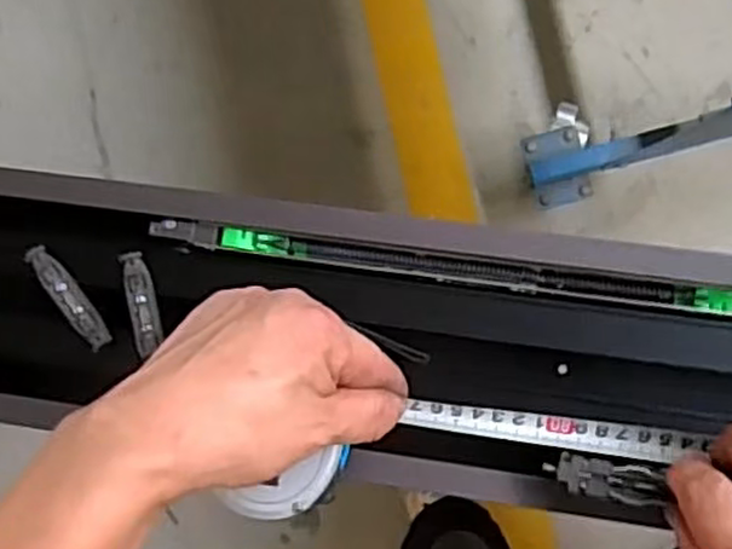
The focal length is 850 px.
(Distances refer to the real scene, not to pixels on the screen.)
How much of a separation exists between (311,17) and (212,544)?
0.86 meters

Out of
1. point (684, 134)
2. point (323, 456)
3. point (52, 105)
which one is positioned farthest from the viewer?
point (52, 105)

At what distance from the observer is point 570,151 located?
118.7cm

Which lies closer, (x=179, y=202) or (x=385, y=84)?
(x=179, y=202)

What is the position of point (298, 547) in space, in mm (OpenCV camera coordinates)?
(-107, 432, 1355)

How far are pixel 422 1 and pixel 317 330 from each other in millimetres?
1110

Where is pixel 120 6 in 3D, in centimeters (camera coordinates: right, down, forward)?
(-41.0, -44.9, 145.0)

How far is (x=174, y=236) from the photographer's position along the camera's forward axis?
0.47 metres

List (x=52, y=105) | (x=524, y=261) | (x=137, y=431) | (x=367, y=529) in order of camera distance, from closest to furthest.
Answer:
(x=137, y=431), (x=524, y=261), (x=367, y=529), (x=52, y=105)

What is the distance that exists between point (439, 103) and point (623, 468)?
101.0 cm

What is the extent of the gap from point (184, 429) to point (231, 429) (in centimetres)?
1.9

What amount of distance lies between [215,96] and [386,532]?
0.73 meters

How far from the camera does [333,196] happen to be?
129.7cm

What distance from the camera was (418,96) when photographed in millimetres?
1341

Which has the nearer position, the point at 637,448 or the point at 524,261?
the point at 637,448

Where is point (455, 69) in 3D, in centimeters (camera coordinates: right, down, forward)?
(14.2, -32.5, 134.1)

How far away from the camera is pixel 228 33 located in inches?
55.07

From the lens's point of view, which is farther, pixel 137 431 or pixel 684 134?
pixel 684 134

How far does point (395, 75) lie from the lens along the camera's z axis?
135.7 centimetres

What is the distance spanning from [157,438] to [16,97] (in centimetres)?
128.0

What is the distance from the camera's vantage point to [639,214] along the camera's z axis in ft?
4.21

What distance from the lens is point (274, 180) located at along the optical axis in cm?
129.2

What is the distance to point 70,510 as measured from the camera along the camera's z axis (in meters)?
0.31
